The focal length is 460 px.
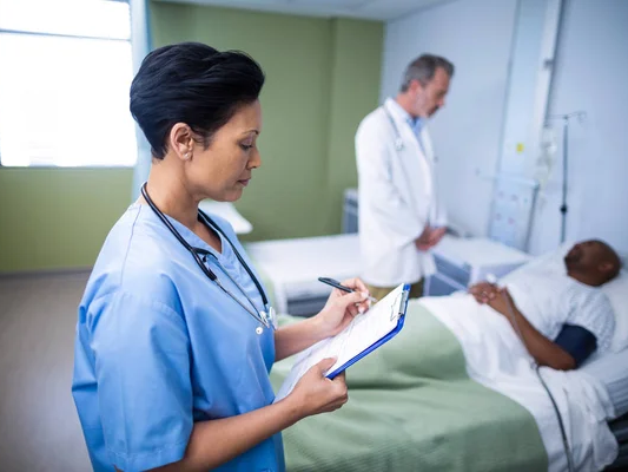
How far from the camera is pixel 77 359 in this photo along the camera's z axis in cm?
73

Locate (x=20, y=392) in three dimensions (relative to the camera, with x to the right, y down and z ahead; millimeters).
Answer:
(-1438, 765, 2250)

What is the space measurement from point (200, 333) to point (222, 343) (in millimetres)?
39

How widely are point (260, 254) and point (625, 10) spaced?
7.43 feet

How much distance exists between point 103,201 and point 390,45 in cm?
264

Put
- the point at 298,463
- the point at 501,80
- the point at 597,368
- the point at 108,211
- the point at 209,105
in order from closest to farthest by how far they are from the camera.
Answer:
1. the point at 209,105
2. the point at 298,463
3. the point at 597,368
4. the point at 108,211
5. the point at 501,80

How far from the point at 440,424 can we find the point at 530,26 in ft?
7.13

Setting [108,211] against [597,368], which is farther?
[108,211]

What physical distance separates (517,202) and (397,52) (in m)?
1.77

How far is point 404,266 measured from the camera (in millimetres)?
2214

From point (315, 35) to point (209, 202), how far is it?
164 centimetres

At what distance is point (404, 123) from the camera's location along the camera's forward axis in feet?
7.09

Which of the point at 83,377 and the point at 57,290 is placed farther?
the point at 57,290

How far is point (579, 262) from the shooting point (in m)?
1.92

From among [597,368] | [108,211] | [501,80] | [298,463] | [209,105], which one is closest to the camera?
[209,105]

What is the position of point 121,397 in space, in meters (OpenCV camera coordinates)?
(-0.26, 0.22, 0.62)

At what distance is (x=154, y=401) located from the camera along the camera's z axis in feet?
2.03

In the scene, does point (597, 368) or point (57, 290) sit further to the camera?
point (57, 290)

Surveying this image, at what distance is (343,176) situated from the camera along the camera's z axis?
13.5 feet

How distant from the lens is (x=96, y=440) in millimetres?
761

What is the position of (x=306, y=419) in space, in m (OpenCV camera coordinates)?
(-0.02, 0.52, 1.30)

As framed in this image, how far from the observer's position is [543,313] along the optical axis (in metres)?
1.78

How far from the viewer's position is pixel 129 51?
4.62ft
